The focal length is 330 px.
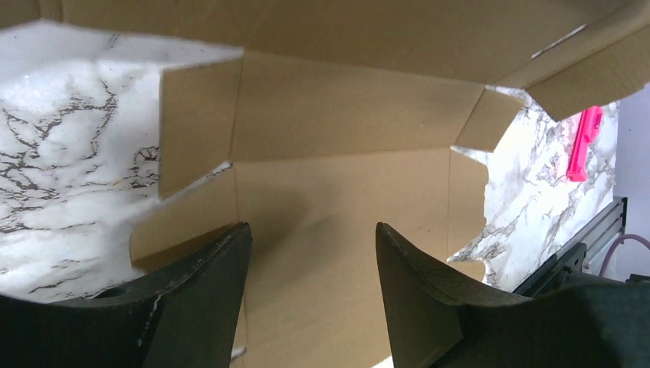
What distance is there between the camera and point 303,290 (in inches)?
6.84

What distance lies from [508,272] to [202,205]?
32.5cm

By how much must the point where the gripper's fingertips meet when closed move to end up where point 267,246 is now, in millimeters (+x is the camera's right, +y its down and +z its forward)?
(-22, 9, 11)

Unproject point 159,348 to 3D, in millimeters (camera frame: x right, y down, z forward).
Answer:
(-34, 32, 66)

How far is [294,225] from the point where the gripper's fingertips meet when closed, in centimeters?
1.9

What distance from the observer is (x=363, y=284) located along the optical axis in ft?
0.653

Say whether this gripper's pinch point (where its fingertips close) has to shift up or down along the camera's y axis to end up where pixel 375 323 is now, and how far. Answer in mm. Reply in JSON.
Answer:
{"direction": "down", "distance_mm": 67}

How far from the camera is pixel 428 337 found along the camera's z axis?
7.3cm

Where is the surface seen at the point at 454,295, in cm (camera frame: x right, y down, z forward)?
(2.7, 2.3, 6.9)

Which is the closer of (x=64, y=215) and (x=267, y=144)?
(x=64, y=215)

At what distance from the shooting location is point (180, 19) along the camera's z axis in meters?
0.123

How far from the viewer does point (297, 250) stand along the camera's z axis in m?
0.168

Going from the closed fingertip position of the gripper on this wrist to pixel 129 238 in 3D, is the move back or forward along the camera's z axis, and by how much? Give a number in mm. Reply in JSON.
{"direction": "back", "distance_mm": 23}

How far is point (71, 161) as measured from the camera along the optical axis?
0.113m

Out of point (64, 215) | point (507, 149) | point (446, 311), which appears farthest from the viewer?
point (507, 149)

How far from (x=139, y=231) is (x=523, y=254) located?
14.71 inches

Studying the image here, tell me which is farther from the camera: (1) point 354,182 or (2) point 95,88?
(1) point 354,182

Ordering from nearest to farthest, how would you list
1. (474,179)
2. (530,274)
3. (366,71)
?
1. (366,71)
2. (474,179)
3. (530,274)

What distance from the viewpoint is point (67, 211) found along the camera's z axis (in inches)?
4.46

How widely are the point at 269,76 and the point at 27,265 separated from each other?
0.359 ft

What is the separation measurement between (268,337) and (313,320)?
26 millimetres

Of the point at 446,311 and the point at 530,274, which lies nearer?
the point at 446,311

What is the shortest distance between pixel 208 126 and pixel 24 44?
0.059 metres

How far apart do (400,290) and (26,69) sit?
135 mm

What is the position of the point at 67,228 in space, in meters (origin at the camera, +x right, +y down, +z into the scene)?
(-0.090, 0.014, 0.114)

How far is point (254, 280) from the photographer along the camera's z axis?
0.158 meters

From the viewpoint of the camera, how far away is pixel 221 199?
143mm
